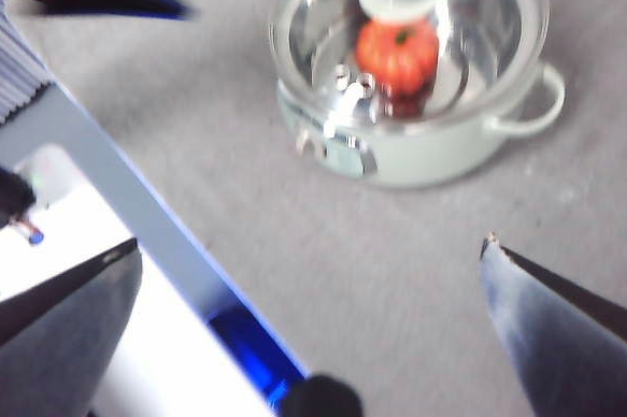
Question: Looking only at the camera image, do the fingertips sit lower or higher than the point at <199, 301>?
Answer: Higher.

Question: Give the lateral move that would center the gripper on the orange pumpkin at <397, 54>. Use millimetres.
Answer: 78 mm right.

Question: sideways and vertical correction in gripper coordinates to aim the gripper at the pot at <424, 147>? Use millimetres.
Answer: 93 mm right, 65 mm down.

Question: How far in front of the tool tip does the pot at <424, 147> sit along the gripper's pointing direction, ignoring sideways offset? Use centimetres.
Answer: 26.1 cm.

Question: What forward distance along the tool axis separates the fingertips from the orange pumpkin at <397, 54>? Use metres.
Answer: 0.331 m.

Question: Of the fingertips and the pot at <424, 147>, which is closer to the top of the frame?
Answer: The pot at <424, 147>.

